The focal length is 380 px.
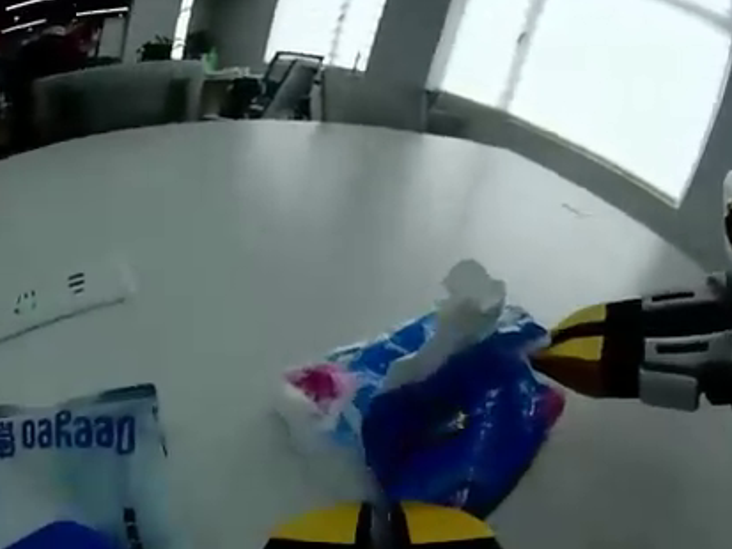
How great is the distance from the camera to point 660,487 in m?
0.14

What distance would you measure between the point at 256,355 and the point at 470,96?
90.87 inches

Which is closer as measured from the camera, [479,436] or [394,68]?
[479,436]

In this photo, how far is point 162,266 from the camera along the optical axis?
0.778 feet

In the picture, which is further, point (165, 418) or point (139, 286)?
point (139, 286)

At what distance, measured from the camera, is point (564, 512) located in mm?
128

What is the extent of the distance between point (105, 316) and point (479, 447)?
217 mm

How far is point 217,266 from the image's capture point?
0.25 metres

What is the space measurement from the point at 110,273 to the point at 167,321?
0.258ft

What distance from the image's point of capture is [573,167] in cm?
161.8

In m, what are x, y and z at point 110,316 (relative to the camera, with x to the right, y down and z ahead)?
(-0.156, 0.019, 0.190)

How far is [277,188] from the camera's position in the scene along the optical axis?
14.76 inches

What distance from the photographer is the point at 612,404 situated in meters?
0.19

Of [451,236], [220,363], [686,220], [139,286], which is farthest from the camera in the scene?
[686,220]

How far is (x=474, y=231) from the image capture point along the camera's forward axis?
370 millimetres

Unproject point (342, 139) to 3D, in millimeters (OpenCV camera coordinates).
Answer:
(-42, -230, 610)

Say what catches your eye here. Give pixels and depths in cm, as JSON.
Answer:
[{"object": "crumpled blue plastic packet", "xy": [461, 408], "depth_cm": 13.8}, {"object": "white table", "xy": [257, 213], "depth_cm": 32.1}]

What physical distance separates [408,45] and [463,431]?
2.62m
